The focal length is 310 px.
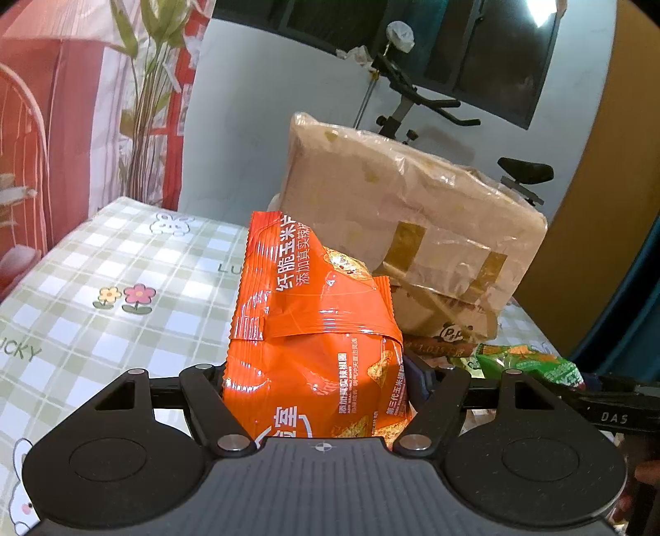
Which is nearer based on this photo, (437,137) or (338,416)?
(338,416)

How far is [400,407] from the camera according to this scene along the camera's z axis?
11.0cm

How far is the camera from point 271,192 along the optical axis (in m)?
1.486

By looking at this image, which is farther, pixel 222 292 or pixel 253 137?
pixel 253 137

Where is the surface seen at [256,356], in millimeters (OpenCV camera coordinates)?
(-25, 28, 107)

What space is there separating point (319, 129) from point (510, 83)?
1.538 meters

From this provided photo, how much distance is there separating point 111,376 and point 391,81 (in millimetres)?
1337

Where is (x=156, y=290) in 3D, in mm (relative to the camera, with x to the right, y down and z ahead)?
(-207, 16, 341)

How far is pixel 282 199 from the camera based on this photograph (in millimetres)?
261

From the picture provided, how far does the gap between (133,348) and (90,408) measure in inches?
9.58

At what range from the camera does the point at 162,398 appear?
0.083 meters

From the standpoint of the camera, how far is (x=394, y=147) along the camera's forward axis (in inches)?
9.35

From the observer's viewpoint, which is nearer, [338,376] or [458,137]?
[338,376]

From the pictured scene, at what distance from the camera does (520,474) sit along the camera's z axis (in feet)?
0.137

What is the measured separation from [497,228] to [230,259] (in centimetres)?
35.6

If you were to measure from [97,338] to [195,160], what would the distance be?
101.5 centimetres

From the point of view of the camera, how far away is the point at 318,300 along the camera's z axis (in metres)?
0.119

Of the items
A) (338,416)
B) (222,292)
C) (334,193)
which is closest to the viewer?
(338,416)

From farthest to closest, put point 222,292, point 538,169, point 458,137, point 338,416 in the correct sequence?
point 458,137 > point 538,169 > point 222,292 > point 338,416

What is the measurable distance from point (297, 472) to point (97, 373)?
276 millimetres

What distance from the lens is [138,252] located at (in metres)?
0.388

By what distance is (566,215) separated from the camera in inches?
26.18

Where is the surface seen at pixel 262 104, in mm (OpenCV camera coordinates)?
(-267, -741, 1149)
